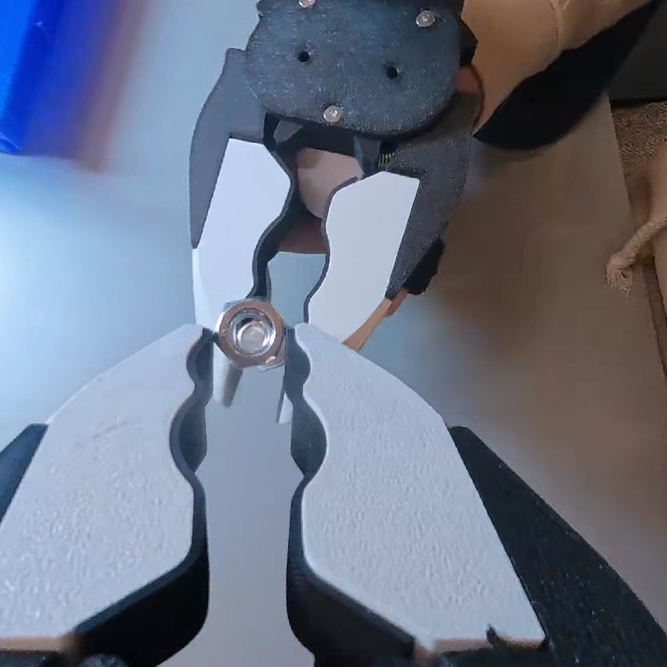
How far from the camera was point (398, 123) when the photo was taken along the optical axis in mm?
194

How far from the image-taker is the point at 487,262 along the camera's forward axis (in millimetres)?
346

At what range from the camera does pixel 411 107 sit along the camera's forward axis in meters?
0.194

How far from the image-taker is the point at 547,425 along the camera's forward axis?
334mm

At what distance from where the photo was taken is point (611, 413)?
337 mm
